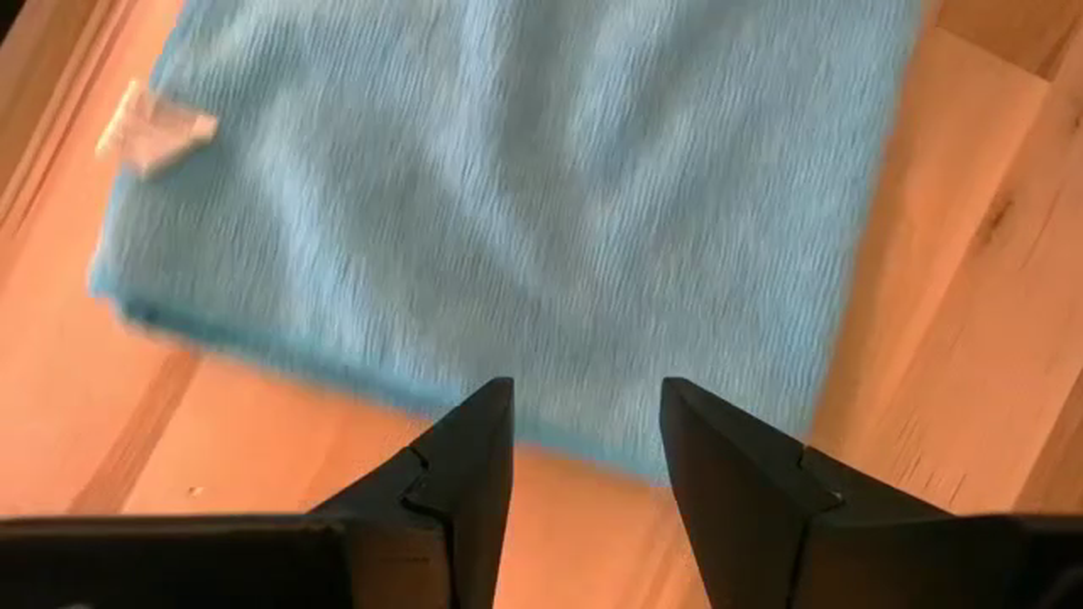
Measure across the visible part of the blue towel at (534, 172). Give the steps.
Actual size ≈ 19.5 cm
Opposite edges: (155, 71), (851, 257)
Size in pixels = √((851 - 155)² + (257 - 71)²) = 720 px
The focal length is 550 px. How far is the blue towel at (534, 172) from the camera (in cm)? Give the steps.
Depth = focal length × actual size / size in pixels = 550 × 19.5 / 720 = 14.9 cm
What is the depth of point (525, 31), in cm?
14.8
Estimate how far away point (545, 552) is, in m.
0.147
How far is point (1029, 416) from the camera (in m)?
0.147
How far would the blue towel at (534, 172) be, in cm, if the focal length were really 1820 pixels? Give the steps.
Depth = focal length × actual size / size in pixels = 1820 × 19.5 / 720 = 49.3 cm
